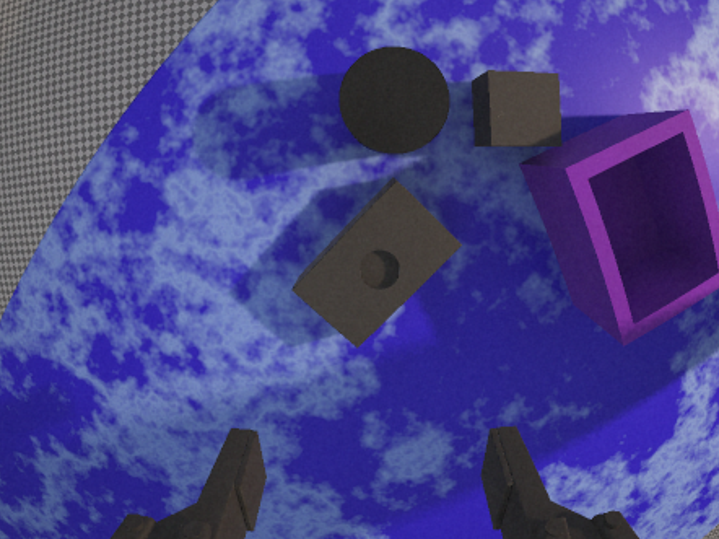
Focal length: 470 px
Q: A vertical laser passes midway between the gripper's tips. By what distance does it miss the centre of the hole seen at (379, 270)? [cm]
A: About 3 cm
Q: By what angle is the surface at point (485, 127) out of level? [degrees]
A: About 88°
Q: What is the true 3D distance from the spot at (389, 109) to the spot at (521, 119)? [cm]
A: About 7 cm
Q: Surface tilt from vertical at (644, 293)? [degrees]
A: About 0°
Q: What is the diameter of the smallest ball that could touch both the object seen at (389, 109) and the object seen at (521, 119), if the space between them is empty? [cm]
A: About 2 cm
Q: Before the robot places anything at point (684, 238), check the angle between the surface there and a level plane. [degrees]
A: About 90°
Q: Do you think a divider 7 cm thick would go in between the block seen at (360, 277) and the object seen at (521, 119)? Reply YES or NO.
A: NO
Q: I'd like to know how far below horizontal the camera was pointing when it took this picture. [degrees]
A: About 76°
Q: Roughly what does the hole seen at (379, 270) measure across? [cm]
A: About 2 cm
